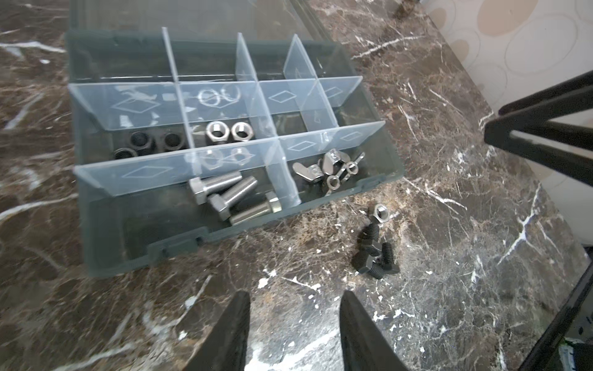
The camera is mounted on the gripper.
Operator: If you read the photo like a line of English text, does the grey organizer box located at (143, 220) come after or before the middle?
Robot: before
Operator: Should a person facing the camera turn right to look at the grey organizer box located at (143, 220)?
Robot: yes
